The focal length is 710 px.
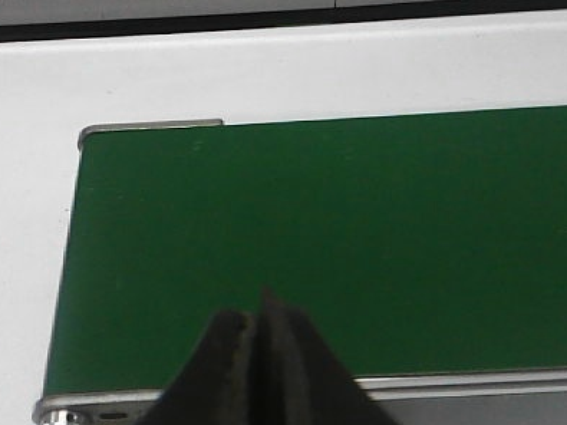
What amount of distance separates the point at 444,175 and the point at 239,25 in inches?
9.75

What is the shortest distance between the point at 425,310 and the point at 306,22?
299mm

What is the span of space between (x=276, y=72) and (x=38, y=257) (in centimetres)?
21.2

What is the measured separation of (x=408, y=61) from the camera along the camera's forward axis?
0.51 metres

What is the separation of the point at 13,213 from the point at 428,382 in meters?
0.27

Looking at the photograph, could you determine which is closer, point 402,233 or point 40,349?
point 402,233

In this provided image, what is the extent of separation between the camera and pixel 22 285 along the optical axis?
399 millimetres

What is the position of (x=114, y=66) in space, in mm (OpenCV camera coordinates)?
(-124, -107, 511)

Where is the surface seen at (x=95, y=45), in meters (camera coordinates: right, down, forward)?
(-0.141, -0.126, 0.526)

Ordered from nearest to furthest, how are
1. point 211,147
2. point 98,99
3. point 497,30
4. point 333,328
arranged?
point 333,328, point 211,147, point 98,99, point 497,30

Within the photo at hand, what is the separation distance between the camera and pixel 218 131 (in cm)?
38.0

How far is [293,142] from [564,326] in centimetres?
15.7

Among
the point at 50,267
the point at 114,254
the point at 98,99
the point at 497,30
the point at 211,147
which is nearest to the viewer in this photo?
the point at 114,254

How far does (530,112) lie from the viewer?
38.7 cm

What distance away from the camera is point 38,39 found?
53.0cm

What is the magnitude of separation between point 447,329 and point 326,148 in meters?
0.12

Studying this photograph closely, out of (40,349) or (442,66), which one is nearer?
(40,349)

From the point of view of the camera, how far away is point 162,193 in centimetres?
35.5

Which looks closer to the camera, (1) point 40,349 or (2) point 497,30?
(1) point 40,349

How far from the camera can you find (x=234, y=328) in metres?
0.10

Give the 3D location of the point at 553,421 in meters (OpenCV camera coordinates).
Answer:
(0.130, 0.101, 0.353)

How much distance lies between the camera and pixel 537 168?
1.194ft

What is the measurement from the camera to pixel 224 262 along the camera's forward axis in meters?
0.33
